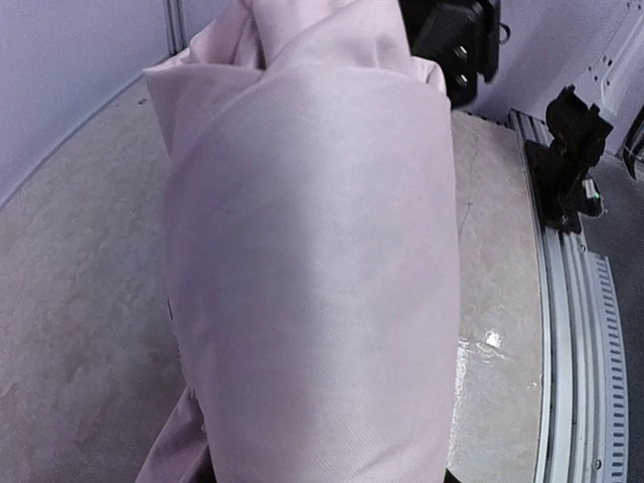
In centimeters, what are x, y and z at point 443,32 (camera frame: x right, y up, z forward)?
(6.2, 10.8, 15.4)

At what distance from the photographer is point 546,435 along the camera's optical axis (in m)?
0.249

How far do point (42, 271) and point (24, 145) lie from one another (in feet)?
0.838

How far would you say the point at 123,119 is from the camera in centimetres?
49.6

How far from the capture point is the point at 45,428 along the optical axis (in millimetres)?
219

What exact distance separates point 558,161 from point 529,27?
271 millimetres

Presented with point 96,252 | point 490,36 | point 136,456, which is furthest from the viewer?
point 96,252

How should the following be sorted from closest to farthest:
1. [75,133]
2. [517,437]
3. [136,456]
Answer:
[136,456], [517,437], [75,133]

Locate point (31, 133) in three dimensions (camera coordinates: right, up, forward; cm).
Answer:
(-46.2, 17.3, 41.2)

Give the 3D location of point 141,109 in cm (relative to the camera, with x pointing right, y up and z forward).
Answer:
(-30.4, 22.3, 51.5)

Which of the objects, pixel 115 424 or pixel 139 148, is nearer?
pixel 115 424

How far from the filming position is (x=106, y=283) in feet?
1.039

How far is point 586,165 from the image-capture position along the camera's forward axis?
393 mm

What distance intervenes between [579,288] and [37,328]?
1.996 ft

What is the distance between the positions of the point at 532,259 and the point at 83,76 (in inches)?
29.41

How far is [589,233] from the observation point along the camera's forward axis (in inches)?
16.10

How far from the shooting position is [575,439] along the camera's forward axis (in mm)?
244

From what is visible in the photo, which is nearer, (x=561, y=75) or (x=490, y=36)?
(x=490, y=36)

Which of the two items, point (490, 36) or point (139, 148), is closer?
point (490, 36)

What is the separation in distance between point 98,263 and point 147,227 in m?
0.069

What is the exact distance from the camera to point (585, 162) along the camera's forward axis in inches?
15.29

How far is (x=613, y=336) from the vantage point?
311 mm

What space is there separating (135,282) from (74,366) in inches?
4.17
